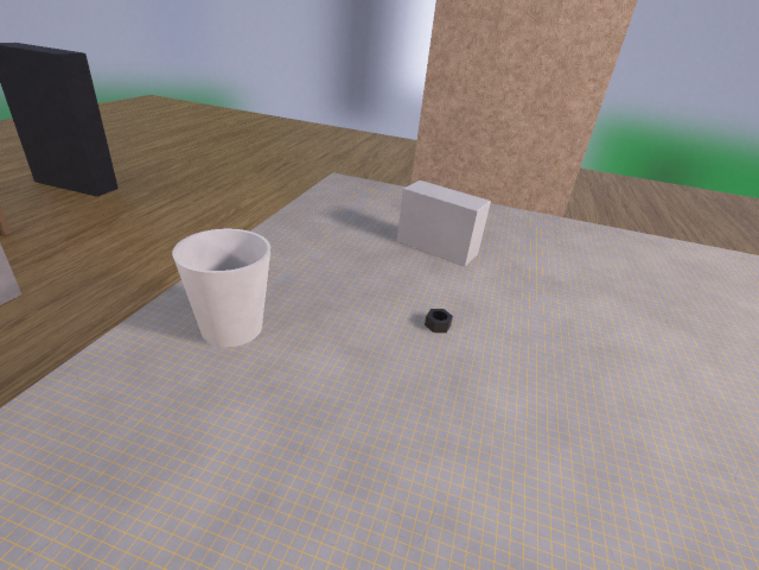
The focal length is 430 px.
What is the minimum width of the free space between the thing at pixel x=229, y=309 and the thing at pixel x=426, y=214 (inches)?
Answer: 9.6 in
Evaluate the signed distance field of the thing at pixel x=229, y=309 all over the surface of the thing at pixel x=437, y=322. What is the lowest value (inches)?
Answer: 6.6 in
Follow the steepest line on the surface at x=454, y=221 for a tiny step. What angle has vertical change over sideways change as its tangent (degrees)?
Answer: 90 degrees
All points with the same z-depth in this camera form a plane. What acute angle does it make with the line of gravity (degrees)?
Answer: 32 degrees
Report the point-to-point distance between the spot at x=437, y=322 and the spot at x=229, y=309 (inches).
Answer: 8.1 in
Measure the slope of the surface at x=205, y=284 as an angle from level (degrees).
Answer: 82 degrees
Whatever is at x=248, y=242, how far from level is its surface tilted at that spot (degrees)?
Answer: 82 degrees
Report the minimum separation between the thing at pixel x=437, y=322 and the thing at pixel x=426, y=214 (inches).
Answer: 5.2 in
